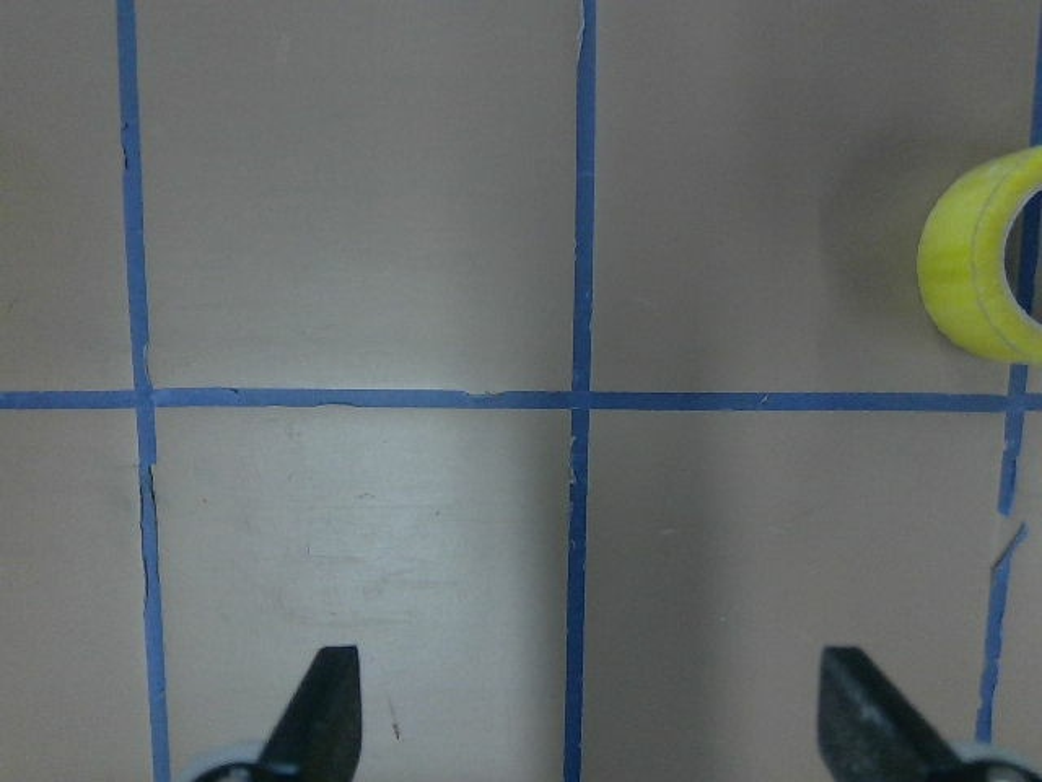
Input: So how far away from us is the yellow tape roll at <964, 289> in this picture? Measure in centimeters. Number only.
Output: 37
